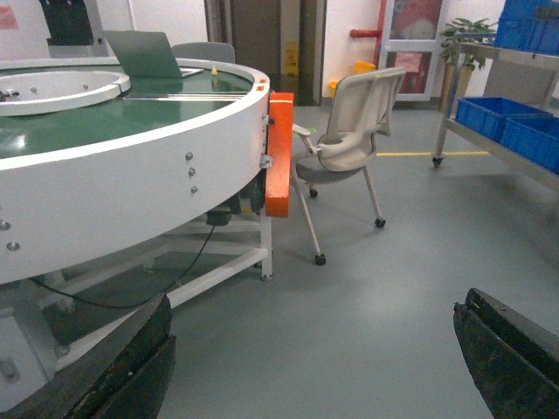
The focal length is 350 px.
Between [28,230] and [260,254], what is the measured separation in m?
0.952

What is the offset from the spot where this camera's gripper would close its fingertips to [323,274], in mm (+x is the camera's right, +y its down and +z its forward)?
(157, 238, 1555)

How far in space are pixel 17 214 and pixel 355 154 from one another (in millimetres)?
1305

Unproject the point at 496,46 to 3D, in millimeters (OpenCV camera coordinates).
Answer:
(1309, -1087, 2204)

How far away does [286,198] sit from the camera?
1220 millimetres

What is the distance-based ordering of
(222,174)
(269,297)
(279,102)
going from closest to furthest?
(222,174) → (279,102) → (269,297)

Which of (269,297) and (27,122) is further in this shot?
(269,297)

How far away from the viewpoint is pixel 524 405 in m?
0.076

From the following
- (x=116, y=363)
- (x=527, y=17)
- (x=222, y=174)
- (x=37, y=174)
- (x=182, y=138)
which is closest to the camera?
(x=116, y=363)

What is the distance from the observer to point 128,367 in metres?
0.079

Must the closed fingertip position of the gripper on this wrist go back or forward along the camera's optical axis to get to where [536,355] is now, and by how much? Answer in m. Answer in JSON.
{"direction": "back", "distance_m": 0.022}

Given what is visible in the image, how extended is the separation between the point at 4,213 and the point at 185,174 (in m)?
0.356

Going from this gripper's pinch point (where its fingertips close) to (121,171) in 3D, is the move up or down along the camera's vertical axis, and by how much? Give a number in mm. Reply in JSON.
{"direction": "up", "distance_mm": 122}

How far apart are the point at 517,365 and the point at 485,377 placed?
1.7 centimetres

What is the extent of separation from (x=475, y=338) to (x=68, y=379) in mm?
98

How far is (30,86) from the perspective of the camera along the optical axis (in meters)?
1.472

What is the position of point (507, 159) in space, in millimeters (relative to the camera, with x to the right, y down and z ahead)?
(1239, -338, 1981)

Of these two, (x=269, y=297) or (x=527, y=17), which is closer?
(x=269, y=297)

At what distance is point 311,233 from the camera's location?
1.685 metres

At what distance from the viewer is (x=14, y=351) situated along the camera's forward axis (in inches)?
33.16

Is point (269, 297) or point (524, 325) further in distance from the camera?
point (269, 297)

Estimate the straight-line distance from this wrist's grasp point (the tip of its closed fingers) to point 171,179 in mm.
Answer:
783

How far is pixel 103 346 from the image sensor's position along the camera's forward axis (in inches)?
3.01

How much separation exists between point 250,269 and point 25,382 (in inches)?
37.41

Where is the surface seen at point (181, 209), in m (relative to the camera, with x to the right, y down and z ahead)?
(-0.265, -0.022, 0.876)

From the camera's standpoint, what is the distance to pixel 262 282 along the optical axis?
1610 millimetres

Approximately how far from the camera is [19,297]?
0.857 metres
